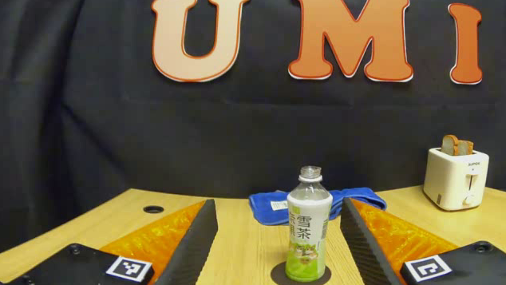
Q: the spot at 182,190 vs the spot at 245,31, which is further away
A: the spot at 182,190
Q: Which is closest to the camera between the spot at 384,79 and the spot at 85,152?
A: the spot at 384,79
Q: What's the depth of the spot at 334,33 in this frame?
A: 472 mm
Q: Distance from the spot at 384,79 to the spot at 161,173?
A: 563 mm
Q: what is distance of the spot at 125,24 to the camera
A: 517 mm
